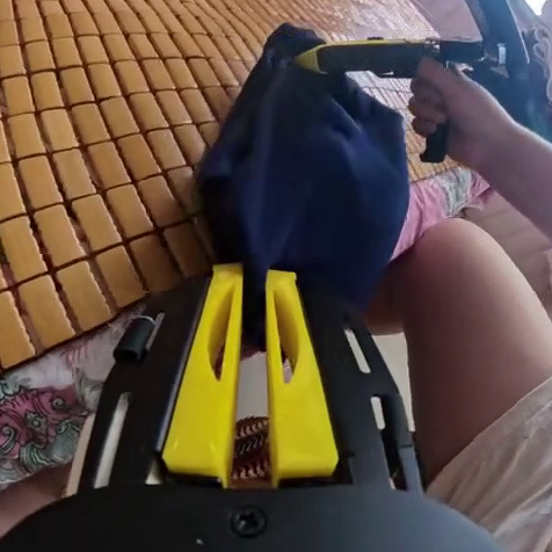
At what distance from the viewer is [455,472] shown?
0.877 ft

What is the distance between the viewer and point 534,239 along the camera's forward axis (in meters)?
1.55

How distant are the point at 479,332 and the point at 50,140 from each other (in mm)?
449

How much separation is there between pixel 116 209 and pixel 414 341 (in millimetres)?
372

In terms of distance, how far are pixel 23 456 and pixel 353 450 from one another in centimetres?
20.9

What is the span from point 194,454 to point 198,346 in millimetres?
31

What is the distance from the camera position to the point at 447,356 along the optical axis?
34.5 cm

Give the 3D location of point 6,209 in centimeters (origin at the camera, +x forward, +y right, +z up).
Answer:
(16.1, -17.0, 4.1)

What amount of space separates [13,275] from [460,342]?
418 millimetres

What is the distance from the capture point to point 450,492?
263mm

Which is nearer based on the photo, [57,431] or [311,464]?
[311,464]

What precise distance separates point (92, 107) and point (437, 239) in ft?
1.47

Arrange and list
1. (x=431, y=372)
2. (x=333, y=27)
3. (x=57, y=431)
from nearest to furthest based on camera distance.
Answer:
(x=57, y=431), (x=431, y=372), (x=333, y=27)

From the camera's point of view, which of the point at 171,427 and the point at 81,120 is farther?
the point at 81,120

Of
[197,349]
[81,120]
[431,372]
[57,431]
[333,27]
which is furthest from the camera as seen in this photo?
[333,27]

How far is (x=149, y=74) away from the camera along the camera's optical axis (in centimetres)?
24.9

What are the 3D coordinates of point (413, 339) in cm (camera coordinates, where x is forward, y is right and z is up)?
(40.4, 18.0, -8.3)

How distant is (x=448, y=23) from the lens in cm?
138.0

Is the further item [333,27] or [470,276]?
[333,27]

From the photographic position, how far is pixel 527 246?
1600 millimetres

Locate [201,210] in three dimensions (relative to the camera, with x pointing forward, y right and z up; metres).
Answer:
(0.237, -0.056, 0.049)

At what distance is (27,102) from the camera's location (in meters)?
0.18

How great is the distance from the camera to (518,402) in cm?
26.7
